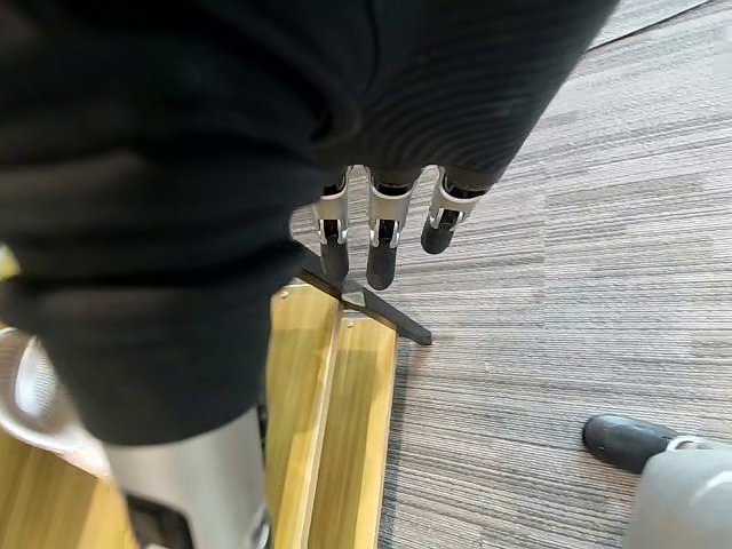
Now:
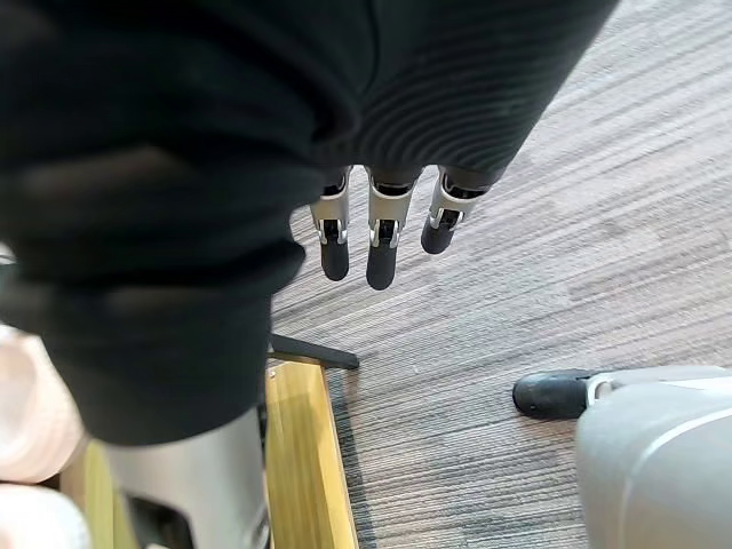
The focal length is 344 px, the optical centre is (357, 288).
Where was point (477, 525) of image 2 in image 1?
[498, 531]
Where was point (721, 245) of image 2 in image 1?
out of view
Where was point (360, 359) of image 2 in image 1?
[434, 338]
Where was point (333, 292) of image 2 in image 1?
[427, 265]
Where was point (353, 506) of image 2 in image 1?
[386, 465]
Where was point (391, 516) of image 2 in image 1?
[417, 488]
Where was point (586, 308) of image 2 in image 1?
[705, 368]
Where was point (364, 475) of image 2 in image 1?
[403, 443]
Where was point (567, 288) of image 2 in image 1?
[691, 340]
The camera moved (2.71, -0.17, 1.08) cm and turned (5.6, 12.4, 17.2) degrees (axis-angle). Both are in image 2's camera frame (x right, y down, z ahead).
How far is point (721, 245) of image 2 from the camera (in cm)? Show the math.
Match in image 1: out of view, so can't triangulate
Estimated depth ≈ 43.2 cm
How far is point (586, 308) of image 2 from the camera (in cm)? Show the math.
Match in image 1: (705, 368)
Lens distortion: small
Corrected for the turn = (705, 368) rotated by (-5.6, -12.4, -17.2) degrees = (594, 306)
Parallax in x = 594 − 586 = 8 px, too small to triangulate
Estimated depth ≈ 48.2 cm
